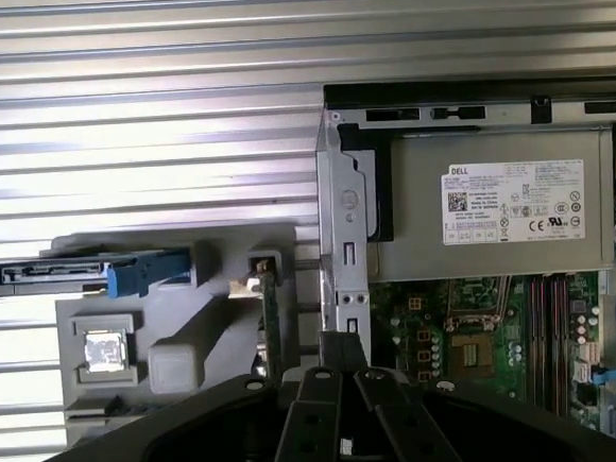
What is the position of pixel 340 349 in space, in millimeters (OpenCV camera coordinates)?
(11, 42, 148)

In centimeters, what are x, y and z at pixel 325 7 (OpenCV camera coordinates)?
(1.6, -19.6, 36.7)

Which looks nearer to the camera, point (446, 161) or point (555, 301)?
point (446, 161)

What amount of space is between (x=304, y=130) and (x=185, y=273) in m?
0.160

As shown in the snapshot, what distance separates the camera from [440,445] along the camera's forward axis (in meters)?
0.083

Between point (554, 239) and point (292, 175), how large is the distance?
0.217 m

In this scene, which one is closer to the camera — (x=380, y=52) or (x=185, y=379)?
(x=185, y=379)

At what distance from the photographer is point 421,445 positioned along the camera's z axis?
83mm

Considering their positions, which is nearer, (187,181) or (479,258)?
(479,258)

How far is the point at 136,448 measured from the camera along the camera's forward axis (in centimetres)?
8.6

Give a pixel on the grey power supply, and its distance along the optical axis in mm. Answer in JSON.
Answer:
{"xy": [415, 210], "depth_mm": 223}

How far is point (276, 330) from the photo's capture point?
32.2 cm

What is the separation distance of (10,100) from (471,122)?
38.9 cm

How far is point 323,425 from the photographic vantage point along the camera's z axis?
0.091 m

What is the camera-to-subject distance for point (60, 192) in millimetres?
376

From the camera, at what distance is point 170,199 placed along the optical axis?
376mm

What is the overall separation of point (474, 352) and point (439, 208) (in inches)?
8.17

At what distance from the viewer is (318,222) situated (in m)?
0.377
